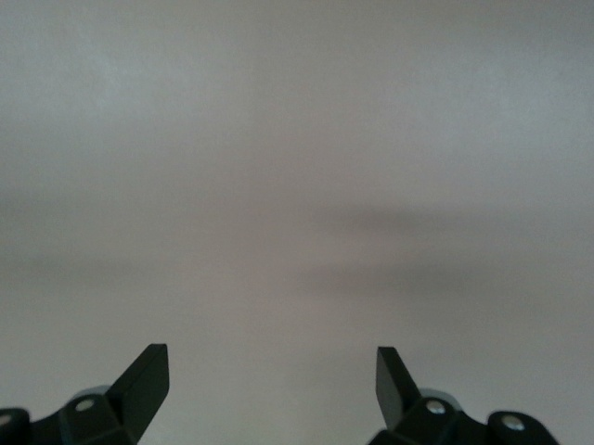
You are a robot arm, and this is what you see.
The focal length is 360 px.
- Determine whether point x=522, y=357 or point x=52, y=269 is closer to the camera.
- Point x=52, y=269
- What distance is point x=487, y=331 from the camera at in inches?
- About 21 inches
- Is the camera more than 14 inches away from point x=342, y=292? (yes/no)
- Yes
